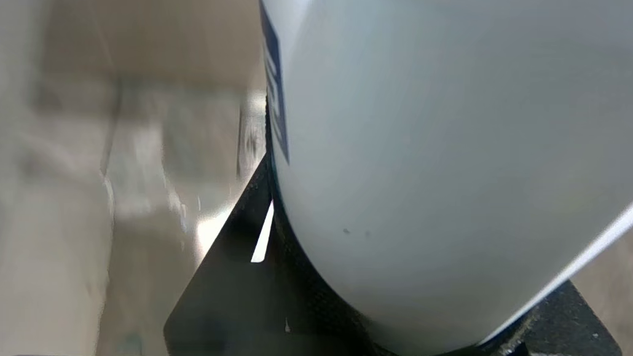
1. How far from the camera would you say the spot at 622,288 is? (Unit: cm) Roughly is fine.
60 cm
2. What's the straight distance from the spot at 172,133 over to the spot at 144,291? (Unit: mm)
214 mm
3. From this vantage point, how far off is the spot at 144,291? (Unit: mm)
466 mm
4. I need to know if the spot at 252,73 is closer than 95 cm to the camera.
yes
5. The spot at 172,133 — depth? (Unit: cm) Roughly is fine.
56 cm
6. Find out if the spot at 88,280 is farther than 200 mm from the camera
yes
